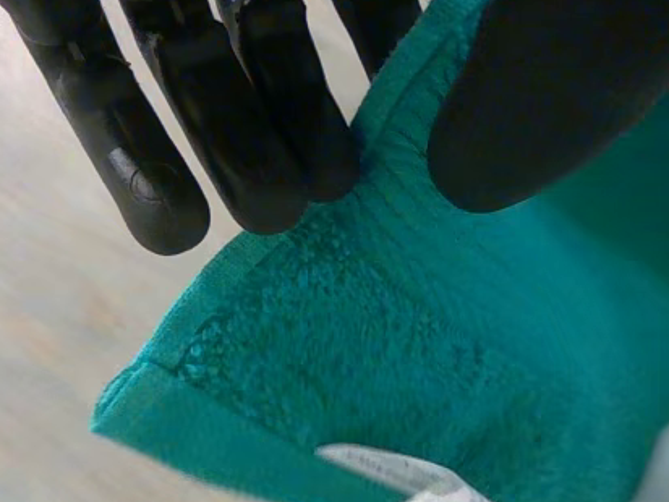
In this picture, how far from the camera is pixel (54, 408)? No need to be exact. Roughly 55 cm
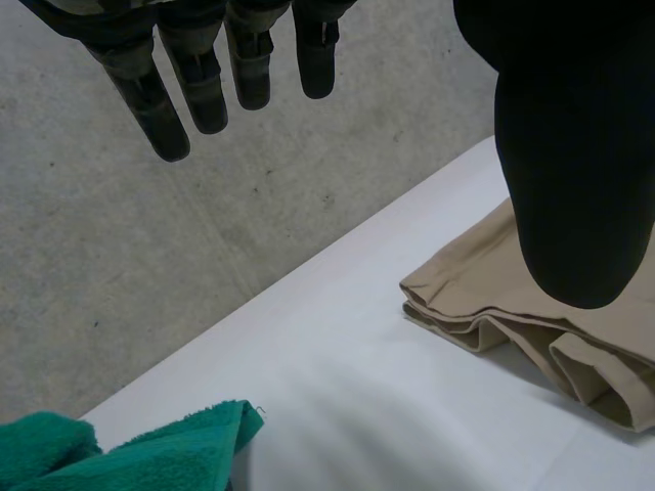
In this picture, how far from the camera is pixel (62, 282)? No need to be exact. Roughly 55 cm
